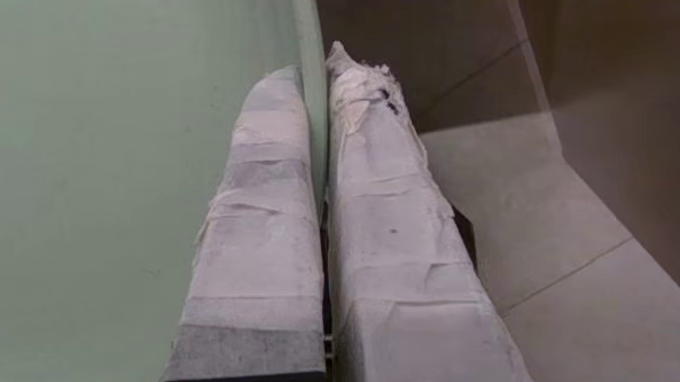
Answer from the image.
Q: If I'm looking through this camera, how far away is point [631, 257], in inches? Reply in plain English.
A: Point [631, 257] appears at a camera distance of 46.1 inches.
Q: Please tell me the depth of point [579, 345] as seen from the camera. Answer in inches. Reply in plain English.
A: Point [579, 345] sits 48.2 inches from the camera.
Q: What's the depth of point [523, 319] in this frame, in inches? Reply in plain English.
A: The camera sees point [523, 319] at a depth of 48.3 inches.
